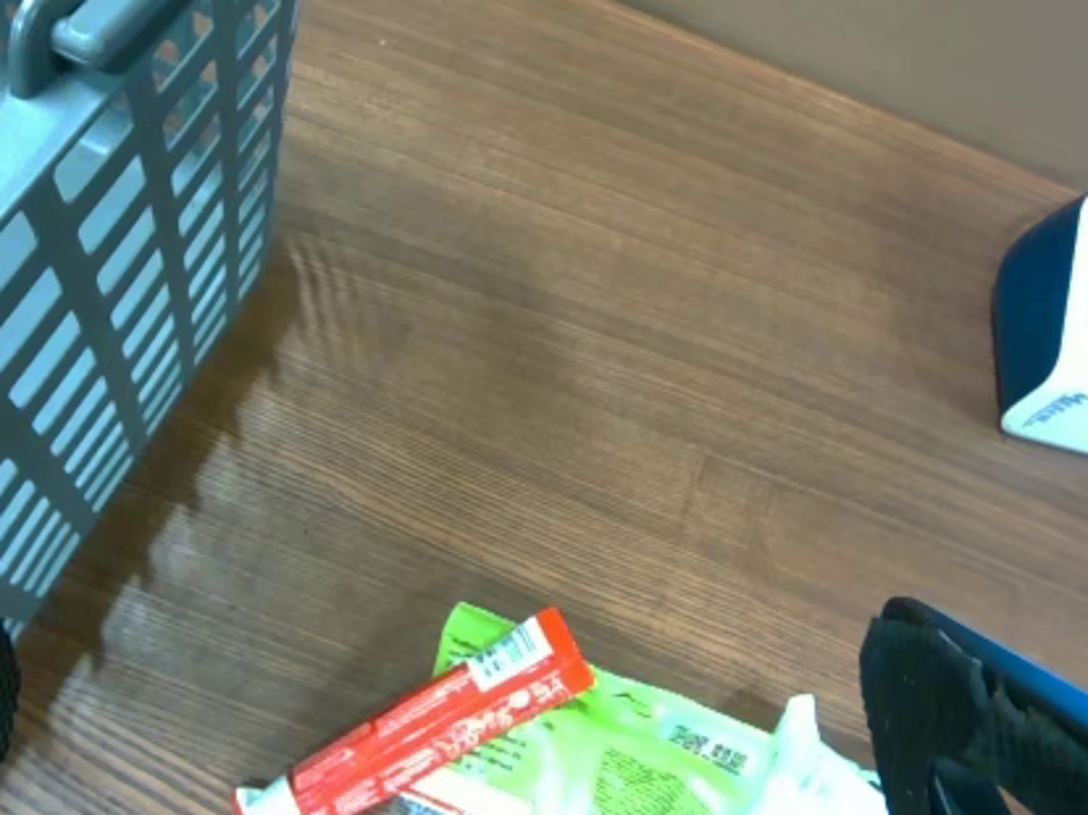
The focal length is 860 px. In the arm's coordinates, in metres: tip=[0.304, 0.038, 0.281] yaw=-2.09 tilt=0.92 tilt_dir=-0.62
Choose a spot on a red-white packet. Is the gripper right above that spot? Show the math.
Red-white packet: pixel (526, 674)
Going straight down, the gripper lands at: (351, 733)
Offset right in the picture ≈ 0.067 m
Offset up in the picture ≈ 0.022 m
Picture right, in the arm's axes = (cos(yaw), sin(yaw)) = (cos(-2.09), sin(-2.09)) = (-0.496, -0.868)
Picture up, in the arm's axes = (-sin(yaw), cos(yaw)) = (0.868, -0.496)
Move = offset right × picture right + offset up × picture up = 0.067 × (-0.496, -0.868) + 0.022 × (0.868, -0.496) = (-0.014, -0.069) m
Goal = tip + move = (0.304, 0.038) + (-0.014, -0.069) = (0.290, -0.031) m
Distance to move = √((-0.014)² + (-0.069)²) = 0.070 m
Lined up (within 0.02 m)? 0.070 ≥ 0.02, so no
